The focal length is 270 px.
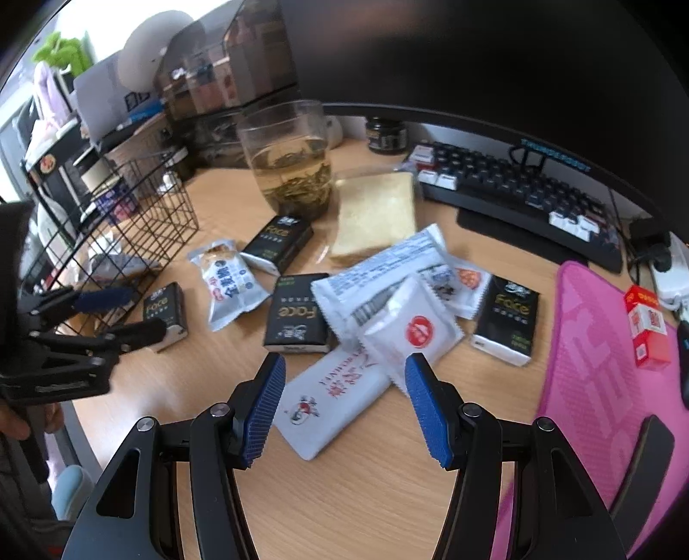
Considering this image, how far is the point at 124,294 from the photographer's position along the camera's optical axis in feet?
0.586

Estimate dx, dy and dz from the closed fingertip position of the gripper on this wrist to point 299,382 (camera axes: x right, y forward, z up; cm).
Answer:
(-3.2, 4.8, -2.8)

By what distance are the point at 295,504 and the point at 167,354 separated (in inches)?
6.95

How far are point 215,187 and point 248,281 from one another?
27.5 cm

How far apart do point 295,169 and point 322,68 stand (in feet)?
0.403

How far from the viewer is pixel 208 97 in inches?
11.86

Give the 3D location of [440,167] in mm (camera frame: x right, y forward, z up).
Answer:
(118, 283, 149)

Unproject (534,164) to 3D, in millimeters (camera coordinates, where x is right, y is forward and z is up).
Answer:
(268, 270, 177)

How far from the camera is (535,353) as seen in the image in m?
0.167

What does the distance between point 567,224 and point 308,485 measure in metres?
0.347

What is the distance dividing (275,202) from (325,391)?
0.193m

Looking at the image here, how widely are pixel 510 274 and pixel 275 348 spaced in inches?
8.51

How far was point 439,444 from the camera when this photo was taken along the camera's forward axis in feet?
0.219

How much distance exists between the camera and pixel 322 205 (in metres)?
0.274

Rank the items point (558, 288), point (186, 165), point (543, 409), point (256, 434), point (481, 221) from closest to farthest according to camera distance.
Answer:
point (256, 434) < point (543, 409) < point (558, 288) < point (481, 221) < point (186, 165)

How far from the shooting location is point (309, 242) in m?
0.268

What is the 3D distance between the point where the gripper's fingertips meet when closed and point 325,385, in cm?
5.2

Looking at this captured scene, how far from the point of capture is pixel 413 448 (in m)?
0.146

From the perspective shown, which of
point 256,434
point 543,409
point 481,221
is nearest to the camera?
point 256,434

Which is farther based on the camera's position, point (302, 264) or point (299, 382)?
point (302, 264)

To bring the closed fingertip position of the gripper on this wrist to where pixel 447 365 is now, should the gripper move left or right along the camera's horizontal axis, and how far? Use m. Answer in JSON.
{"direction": "right", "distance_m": 0.074}

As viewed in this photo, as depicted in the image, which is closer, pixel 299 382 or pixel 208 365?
pixel 299 382

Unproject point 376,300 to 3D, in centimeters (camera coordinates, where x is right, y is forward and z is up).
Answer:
(2.1, 17.4, -0.6)

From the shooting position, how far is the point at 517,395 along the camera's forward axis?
0.500 feet

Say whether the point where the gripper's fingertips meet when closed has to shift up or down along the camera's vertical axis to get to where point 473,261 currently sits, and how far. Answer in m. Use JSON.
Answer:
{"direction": "up", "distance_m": 0.064}

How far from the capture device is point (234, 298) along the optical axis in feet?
0.679

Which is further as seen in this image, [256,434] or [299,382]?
[299,382]
